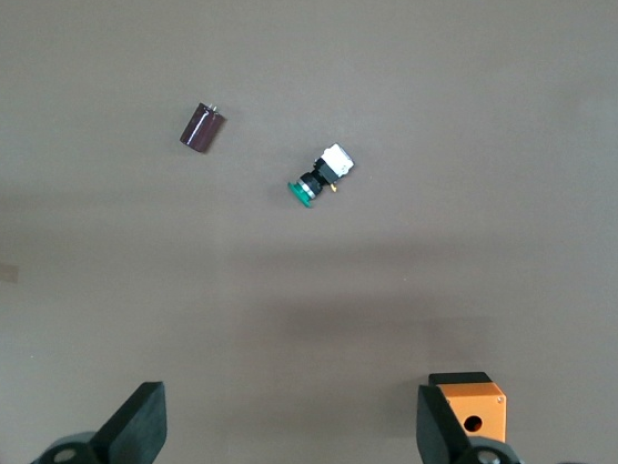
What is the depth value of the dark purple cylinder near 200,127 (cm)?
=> ~50.2 cm.
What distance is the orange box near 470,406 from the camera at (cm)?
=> ~49.3 cm.
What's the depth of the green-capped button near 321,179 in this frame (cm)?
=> ~50.8 cm.
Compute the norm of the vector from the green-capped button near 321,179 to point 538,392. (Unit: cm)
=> ~40.1 cm.
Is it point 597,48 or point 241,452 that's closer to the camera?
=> Point 597,48.
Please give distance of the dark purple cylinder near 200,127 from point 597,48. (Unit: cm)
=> ~47.6 cm.
